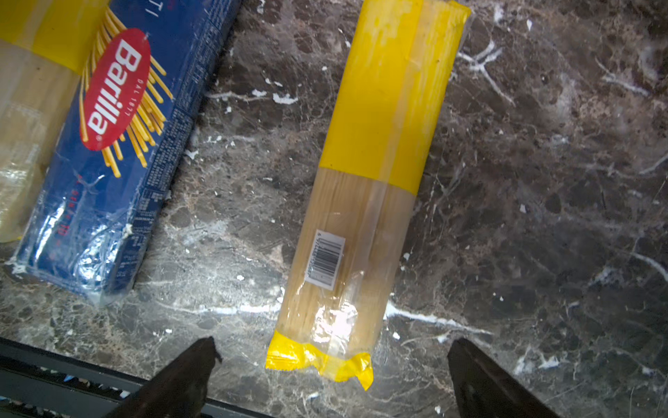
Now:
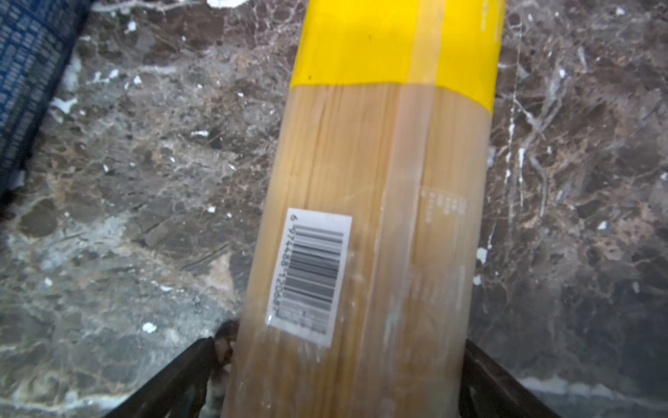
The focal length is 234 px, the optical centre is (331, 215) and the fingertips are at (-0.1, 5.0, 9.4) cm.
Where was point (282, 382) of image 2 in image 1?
[310, 304]
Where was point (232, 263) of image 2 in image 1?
[283, 249]
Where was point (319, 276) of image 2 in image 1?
[329, 262]
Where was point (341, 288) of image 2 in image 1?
[338, 268]
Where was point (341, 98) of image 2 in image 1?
[346, 180]
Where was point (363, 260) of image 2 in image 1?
[348, 257]
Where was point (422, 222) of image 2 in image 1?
[374, 244]
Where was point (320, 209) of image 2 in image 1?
[332, 233]
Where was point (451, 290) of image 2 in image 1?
[384, 272]
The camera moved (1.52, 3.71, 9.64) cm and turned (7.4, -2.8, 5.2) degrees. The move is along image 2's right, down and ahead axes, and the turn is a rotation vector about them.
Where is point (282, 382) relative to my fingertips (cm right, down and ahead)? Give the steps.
Match in image 1: (310, 304)
Lens distortion: small
Without the rotation = (310, 304) rotated by (-7.4, 2.8, -5.2) degrees = (331, 341)
Parallax in x = 331 − 282 = 49 px
Pixels from centre = 331 − 331 = 0 px
Depth = (focal length × move right − pixels from centre × move ahead) / parallax = (234 × 1.52 − 0 × 9.64) / 49 = (355.68 − 0) / 49 = 355.68 / 49 = 7.3 cm
Right of the camera ≈ -1.5 cm
Down from the camera ≈ 4.9 cm
From the fingertips = (right, down, depth) − fingertips = (-1.5, 4.9, 7.3) − (-0.1, 5.0, 9.4) = (-1.4, -0.1, -2.1) cm
Between the fingers? maybe
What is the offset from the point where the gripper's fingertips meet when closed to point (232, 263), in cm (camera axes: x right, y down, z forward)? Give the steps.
Match in image 1: (283, 249)
Lens distortion: small
Without the rotation = (283, 249) rotated by (-7.4, 2.8, -5.2) degrees = (298, 284)
Parallax in x = 298 − 232 = 66 px
Pixels from centre = 298 − 331 = -33 px
Depth = (focal length × move right − pixels from centre × move ahead) / parallax = (234 × 1.52 − (-33) × 9.64) / 66 = (355.68 − (-318.12)) / 66 = 673.8 / 66 = 10.2 cm
Right of the camera ≈ -4.3 cm
Down from the camera ≈ 1.9 cm
From the fingertips = (right, down, depth) − fingertips = (-4.3, 1.9, 10.2) − (-0.1, 5.0, 9.4) = (-4.2, -3.1, 0.8) cm
Between the fingers? no
